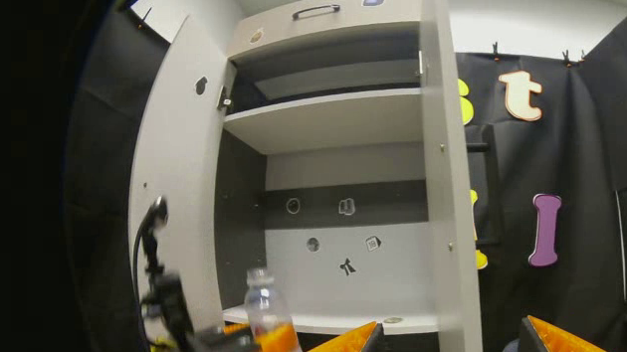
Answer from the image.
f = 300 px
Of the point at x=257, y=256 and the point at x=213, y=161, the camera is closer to the point at x=213, y=161.
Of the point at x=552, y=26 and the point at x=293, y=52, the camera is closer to the point at x=293, y=52.
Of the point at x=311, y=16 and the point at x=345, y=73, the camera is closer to the point at x=311, y=16.
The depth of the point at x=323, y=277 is 81.8 centimeters.
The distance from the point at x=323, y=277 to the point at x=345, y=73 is 62.8 centimeters.
